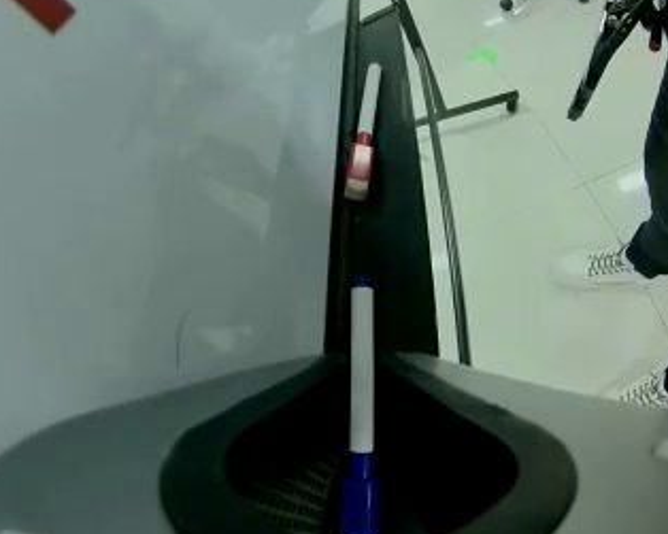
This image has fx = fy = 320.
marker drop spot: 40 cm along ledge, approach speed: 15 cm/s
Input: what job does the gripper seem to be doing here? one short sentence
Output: It seems to be picking up or placing a marker at the whiteboard's ledge.
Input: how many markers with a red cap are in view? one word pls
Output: One
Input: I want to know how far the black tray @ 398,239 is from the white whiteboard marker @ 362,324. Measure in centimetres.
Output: 5.0 cm.
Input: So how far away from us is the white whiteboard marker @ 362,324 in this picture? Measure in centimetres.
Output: 12.4 cm.
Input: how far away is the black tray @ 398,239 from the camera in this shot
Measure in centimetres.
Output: 15.2 cm.
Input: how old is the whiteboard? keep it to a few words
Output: Can't tell from the photo.
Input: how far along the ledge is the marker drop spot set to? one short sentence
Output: The marker drop spot is set to 40 cm along the ledge.
